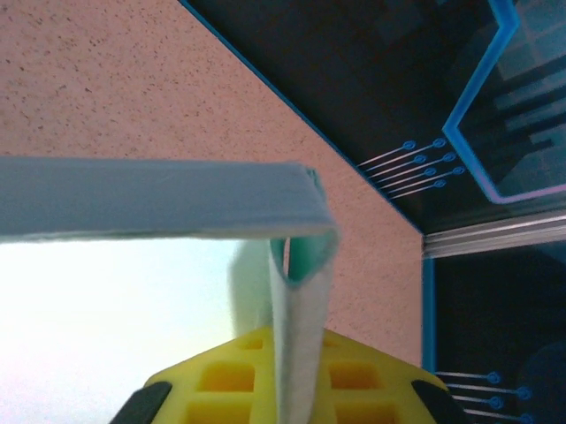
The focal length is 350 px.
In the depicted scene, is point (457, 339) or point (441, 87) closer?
point (441, 87)

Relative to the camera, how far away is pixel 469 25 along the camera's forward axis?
372 millimetres

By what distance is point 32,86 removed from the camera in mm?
255

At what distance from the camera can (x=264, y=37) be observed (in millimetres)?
431

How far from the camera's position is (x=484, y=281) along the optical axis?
65.1 centimetres

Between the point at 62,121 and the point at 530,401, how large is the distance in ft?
2.291

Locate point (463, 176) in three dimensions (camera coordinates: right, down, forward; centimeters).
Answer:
(29.8, -6.5, 57.2)

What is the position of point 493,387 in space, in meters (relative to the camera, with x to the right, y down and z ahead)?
(0.342, 0.282, 0.560)

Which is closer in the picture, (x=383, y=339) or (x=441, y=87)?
(x=441, y=87)

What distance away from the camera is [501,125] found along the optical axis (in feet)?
1.553

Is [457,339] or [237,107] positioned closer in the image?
[237,107]

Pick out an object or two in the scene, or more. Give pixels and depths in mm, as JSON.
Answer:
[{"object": "paper box", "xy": [150, 208], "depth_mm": 52}]

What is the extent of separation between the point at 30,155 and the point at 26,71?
66mm

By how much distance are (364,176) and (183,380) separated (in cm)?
57.3

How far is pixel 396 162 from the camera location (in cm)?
57.6

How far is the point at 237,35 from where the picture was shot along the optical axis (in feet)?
1.429

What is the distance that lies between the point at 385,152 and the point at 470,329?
0.364 meters

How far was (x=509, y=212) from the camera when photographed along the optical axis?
625 millimetres
